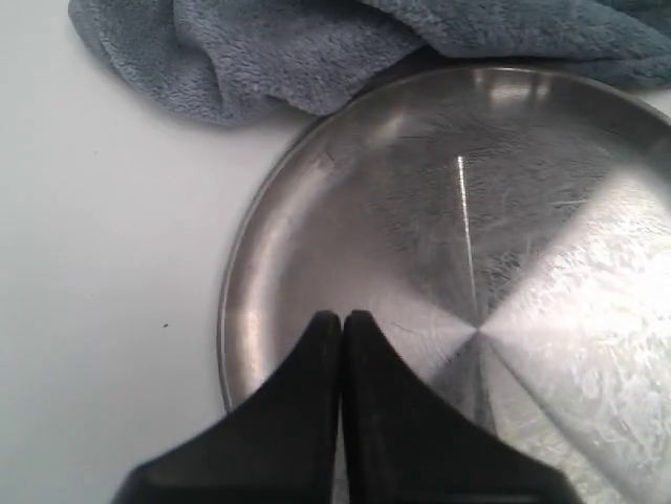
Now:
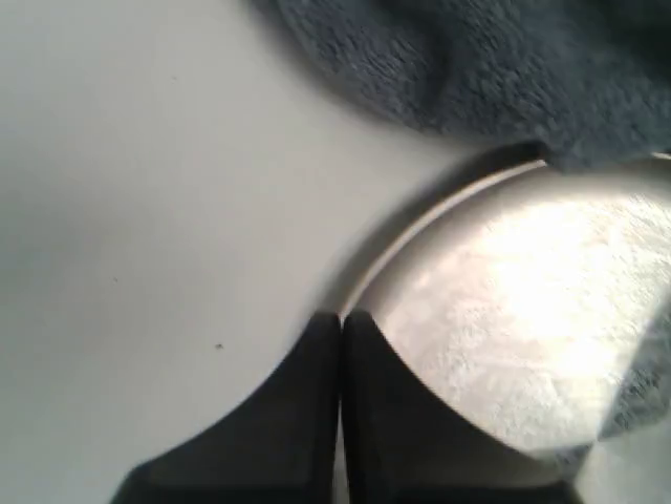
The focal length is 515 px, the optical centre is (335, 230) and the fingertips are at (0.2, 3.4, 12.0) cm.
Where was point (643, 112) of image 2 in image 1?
[328, 47]
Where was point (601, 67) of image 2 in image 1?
[293, 31]
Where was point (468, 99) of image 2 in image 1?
[222, 87]
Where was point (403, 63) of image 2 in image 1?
[196, 83]
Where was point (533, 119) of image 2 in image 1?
[249, 81]
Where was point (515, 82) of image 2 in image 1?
[230, 63]
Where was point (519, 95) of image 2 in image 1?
[236, 70]
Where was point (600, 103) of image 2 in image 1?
[290, 53]
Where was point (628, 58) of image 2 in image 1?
[319, 16]
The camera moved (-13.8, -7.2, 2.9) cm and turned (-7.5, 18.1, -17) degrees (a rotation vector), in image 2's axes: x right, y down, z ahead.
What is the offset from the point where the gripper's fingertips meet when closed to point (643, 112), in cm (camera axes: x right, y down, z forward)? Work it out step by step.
In image 1: (328, 47)
Lens distortion: small
With the camera's turn undone = (328, 47) rotated by (7.5, -18.1, 17) degrees = (228, -61)
Disparity in x = 228 − 643 = -415 px
Pixels from centre = 228 − 335 = -107 px
Depth = (focal length × move right − pixels from centre × move ahead) ÷ disparity = (515 × (-13.8) − (-107) × 2.9) ÷ (-415) = (-7107 − (-310.3)) ÷ (-415) = -6796.7 ÷ (-415) = 16.4 cm
Right of the camera = (x − centre x) × depth ÷ focal length = (643 − 335) × 16.4 ÷ 515 = 9.8 cm
Down from the camera = (y − centre y) × depth ÷ focal length = (112 − 230) × 16.4 ÷ 515 = -3.8 cm
Offset = (right, down, depth) − fingertips = (9.8, -3.8, 16.4) − (0.2, 3.4, 12.0) = (9.6, -7.2, 4.4) cm
Is that point where the fingertips would close? no
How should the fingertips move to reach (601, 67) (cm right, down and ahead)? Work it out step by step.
In image 1: (293, 31)
Lens distortion: small
With the camera's turn undone = (293, 31) rotated by (7.5, -18.1, 17) degrees = (194, -96)
Disparity in x = 194 − 601 = -407 px
Pixels from centre = 194 − 335 = -141 px
Depth = (focal length × move right − pixels from centre × move ahead) ÷ disparity = (515 × (-13.8) − (-141) × 2.9) ÷ (-407) = (-7107 − (-408.9)) ÷ (-407) = -6698.1 ÷ (-407) = 16.5 cm
Right of the camera ≈ 8.4 cm
Down from the camera ≈ -5.1 cm
Offset = (right, down, depth) − fingertips = (8.4, -5.1, 16.5) − (0.2, 3.4, 12.0) = (8.2, -8.5, 4.5) cm
Is that point where the fingertips would close? no
